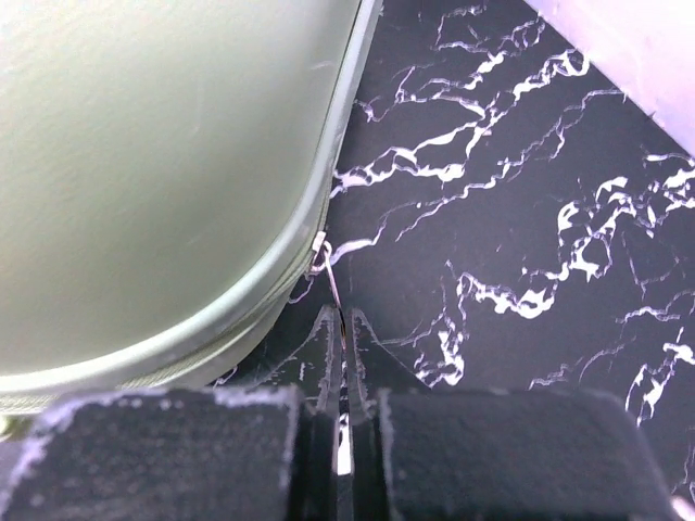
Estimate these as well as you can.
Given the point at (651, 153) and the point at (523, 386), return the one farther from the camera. the point at (651, 153)
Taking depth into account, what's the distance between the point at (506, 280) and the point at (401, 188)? 0.093 m
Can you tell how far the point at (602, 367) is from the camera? 0.265 m
